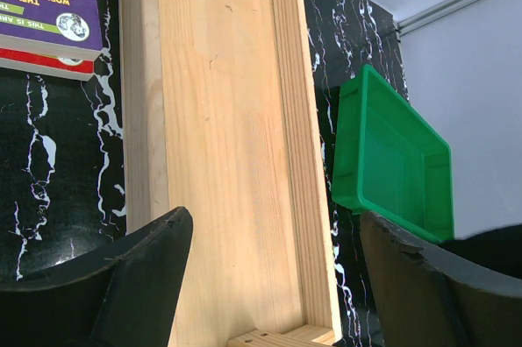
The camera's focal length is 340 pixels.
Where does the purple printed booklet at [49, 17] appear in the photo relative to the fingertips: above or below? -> Above
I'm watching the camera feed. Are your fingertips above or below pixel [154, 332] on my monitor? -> Above
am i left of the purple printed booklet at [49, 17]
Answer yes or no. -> No
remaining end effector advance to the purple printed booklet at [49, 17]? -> Roughly 17.7 centimeters
